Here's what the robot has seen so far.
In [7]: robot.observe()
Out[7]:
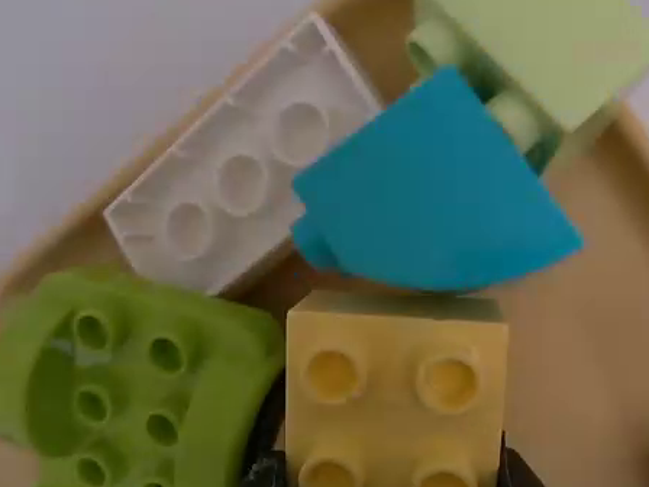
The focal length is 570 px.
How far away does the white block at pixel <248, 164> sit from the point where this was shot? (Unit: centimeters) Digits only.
11.7
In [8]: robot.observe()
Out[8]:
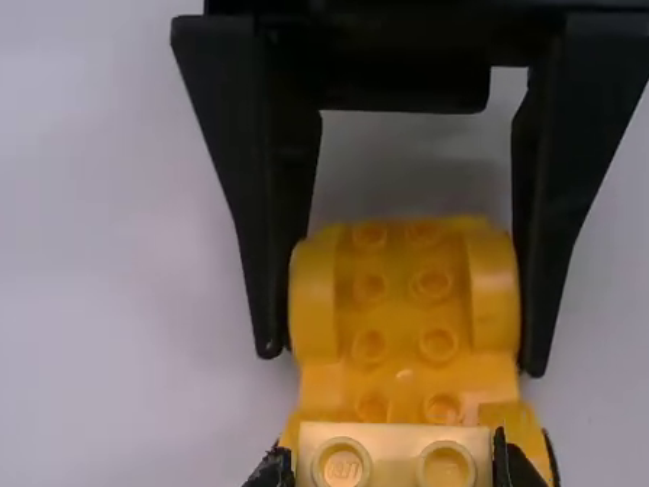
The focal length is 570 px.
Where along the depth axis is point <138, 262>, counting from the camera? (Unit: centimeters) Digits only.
18.9
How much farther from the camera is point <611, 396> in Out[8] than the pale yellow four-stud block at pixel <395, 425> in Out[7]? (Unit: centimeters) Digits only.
5.9
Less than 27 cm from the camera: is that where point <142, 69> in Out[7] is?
Yes.
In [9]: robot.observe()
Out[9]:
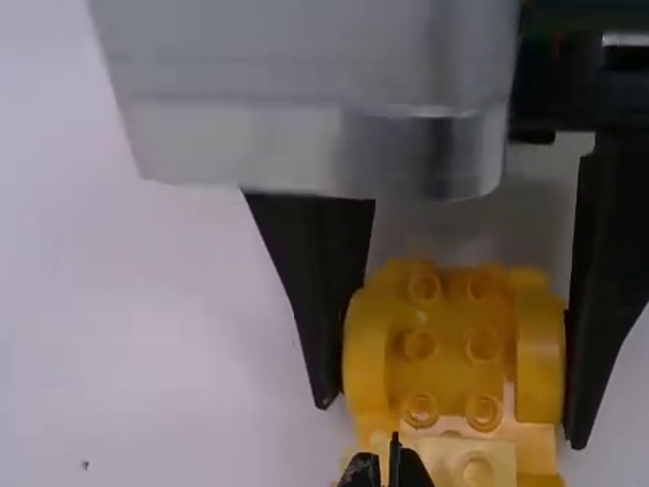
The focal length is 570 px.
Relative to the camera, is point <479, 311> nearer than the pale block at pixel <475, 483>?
No.
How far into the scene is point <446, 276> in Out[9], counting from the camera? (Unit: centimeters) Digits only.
14.8
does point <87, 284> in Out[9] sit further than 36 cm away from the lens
No.
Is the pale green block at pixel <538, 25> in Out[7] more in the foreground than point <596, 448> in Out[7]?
Yes.
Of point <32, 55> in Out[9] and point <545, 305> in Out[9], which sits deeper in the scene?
point <32, 55> in Out[9]
